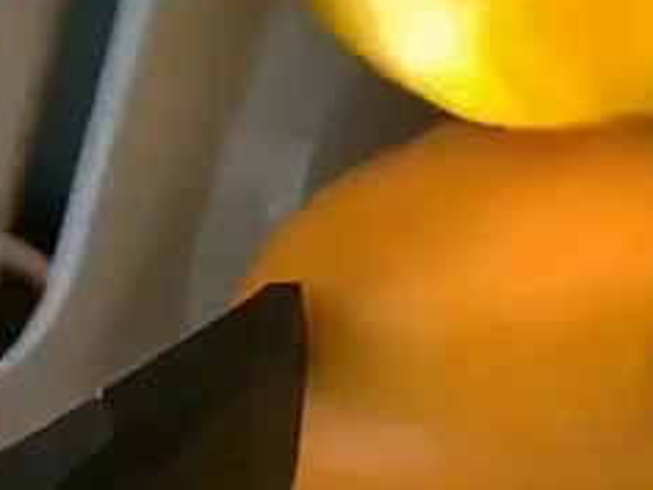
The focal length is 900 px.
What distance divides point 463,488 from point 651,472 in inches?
1.04

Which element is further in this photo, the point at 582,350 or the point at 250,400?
the point at 582,350

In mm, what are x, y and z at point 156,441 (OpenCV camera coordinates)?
(-12, 14, 70)

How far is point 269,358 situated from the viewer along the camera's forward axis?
8.9cm

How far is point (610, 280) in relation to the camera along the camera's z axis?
0.104 meters

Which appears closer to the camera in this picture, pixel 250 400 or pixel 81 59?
pixel 250 400

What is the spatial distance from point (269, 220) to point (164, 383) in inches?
3.25

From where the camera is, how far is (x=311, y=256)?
113 millimetres

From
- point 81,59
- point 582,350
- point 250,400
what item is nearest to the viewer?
point 250,400

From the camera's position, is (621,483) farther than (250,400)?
Yes

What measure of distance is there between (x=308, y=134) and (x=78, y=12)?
4.3 centimetres

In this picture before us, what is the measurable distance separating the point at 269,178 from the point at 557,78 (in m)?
0.070

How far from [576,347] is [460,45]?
38 mm

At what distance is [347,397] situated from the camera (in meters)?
0.109

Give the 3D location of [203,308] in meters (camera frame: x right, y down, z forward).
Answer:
(-0.022, 0.012, 0.173)

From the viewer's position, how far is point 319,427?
11.1cm

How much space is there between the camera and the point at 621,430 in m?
0.109

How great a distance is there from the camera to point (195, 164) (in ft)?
0.507

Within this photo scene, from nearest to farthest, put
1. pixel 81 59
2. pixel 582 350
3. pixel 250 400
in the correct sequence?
pixel 250 400, pixel 582 350, pixel 81 59

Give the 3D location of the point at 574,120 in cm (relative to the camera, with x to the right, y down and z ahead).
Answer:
(3.0, -1.5, 10.4)

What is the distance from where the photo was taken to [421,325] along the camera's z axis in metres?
0.105

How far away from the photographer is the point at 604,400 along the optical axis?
0.349ft
